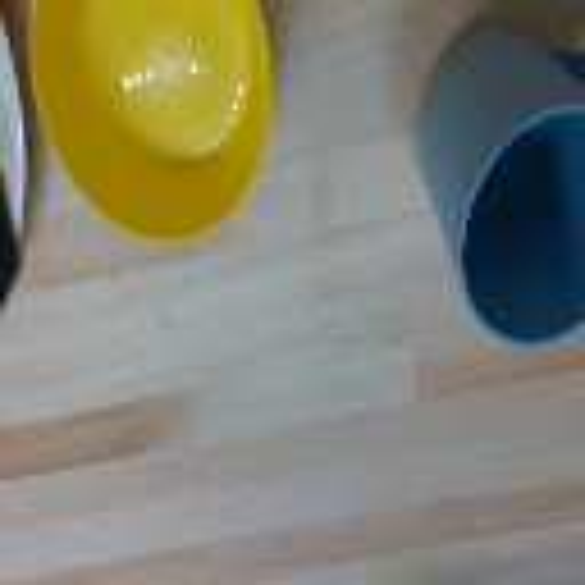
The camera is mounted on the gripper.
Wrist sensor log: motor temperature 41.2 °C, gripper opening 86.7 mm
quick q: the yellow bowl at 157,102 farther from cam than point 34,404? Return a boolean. false
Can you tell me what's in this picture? It shows a tabletop of pale wooden strips with a round yellow dish at the top left, a blue mug on its side at the right, and parts of a pale object and a black object at the left edge.
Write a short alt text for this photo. A shiny yellow dish and a blue mug lie on a light wooden surface.
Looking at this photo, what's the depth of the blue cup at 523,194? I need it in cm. about 29.5 cm
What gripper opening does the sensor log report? 86.7 mm
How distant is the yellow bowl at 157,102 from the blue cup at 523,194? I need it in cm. about 19.3 cm
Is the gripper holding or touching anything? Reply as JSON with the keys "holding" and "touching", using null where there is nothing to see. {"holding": null, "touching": null}
